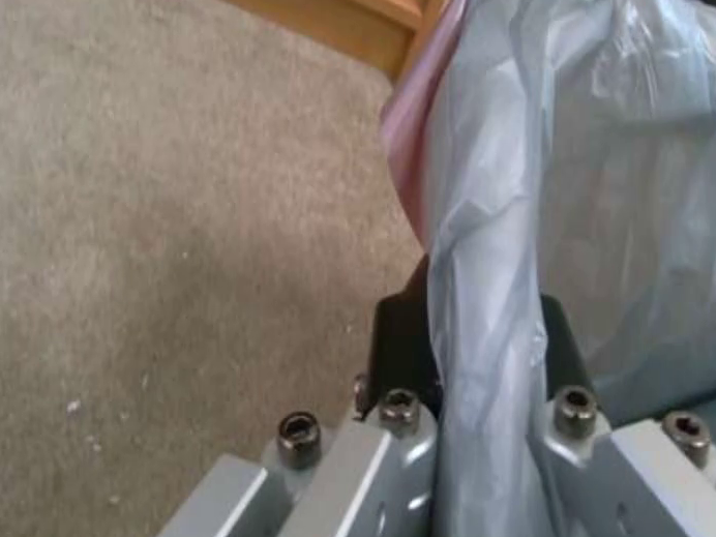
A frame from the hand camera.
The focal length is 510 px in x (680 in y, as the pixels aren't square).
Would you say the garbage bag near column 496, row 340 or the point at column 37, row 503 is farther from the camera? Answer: point at column 37, row 503
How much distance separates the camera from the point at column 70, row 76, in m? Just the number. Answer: 0.385
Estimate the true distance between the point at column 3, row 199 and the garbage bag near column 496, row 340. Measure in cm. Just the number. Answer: 35.0
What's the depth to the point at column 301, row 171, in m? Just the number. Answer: 0.419
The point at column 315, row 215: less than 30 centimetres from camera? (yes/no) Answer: no
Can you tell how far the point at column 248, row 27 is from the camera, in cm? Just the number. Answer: 45.3
